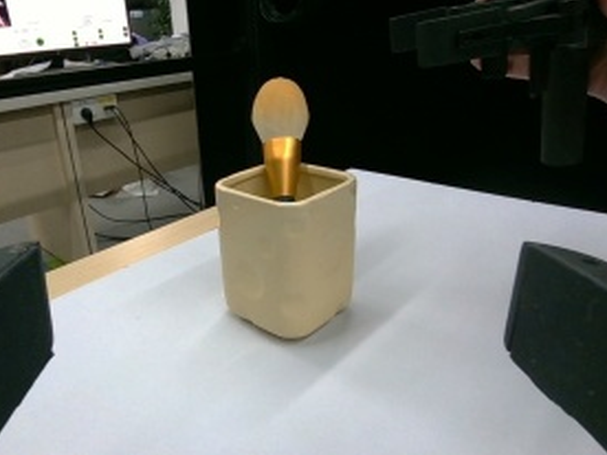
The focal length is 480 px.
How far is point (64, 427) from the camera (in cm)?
28.2
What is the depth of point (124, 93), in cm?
160.9
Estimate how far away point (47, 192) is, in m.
1.546
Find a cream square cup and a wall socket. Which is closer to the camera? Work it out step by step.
Cream square cup: at (287, 240), depth ~ 30.4 cm
Wall socket: at (97, 102), depth ~ 153.8 cm
Comparison: 30.4 < 153.8
Answer: cream square cup
